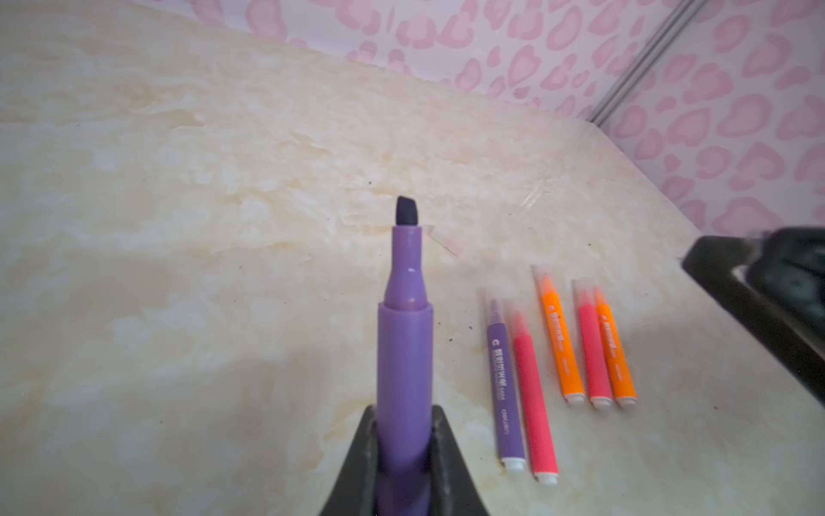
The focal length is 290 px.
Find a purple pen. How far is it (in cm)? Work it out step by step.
Position in the image: (405, 310)
Edges: (377, 356), (432, 357)
Size in the image = √((432 − 377)² + (357 − 356)²) = 55 px
Real size ≈ 1.3 cm
Depth = focal length × real size / size in the image = 290 × 1.3 / 55 = 6.9 cm
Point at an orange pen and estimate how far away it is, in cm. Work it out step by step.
Position in the image: (614, 353)
Edges: (593, 289), (629, 406)
Size in the image = √((629 − 593)² + (406 − 289)²) = 122 px
Real size ≈ 11.4 cm
Depth = focal length × real size / size in the image = 290 × 11.4 / 122 = 27.1 cm
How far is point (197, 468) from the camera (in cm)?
14.6
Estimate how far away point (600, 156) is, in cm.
61.7
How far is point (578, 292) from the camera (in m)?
0.325
